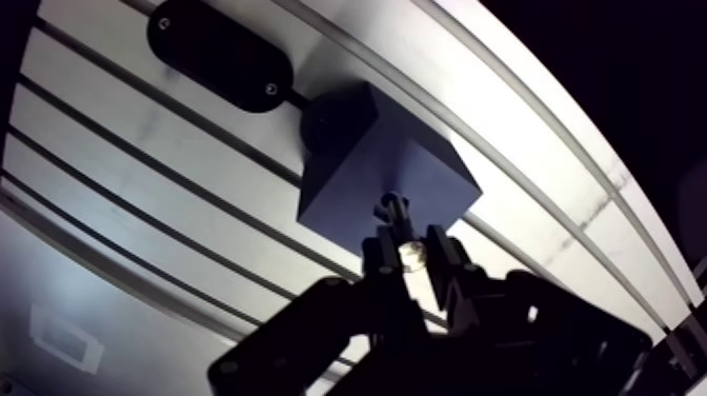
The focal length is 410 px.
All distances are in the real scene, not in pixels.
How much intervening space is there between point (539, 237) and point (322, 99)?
0.22m

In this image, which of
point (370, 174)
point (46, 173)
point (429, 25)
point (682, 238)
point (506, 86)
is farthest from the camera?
point (682, 238)

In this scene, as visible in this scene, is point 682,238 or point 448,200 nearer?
point 448,200

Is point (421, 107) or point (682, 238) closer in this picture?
point (421, 107)

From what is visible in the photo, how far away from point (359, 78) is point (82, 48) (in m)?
0.20

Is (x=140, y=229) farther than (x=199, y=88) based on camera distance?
Yes

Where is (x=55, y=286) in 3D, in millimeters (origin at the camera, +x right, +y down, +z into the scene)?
(-287, 86, 329)

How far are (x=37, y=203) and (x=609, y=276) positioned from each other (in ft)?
1.85

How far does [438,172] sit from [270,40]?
5.12 inches

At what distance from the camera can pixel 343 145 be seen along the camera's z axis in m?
0.21

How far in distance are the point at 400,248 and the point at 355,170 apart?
0.05 meters

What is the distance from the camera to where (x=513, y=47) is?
0.24 meters

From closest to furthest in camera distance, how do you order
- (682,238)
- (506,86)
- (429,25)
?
(429,25) → (506,86) → (682,238)

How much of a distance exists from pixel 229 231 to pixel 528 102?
0.808 feet

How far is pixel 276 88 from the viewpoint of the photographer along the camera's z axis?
24.1 centimetres

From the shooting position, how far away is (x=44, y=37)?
0.723 feet

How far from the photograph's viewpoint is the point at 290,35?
23.4 centimetres

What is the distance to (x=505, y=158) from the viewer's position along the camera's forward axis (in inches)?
11.16

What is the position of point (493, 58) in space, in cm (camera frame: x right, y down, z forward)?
(10.5, -9.7, 24.7)

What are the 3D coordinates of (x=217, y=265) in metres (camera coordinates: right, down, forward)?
(-0.102, 0.054, 0.328)

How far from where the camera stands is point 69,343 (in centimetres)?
37.6

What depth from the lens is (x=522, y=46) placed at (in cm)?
23.5

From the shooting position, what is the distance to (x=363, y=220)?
22.1cm
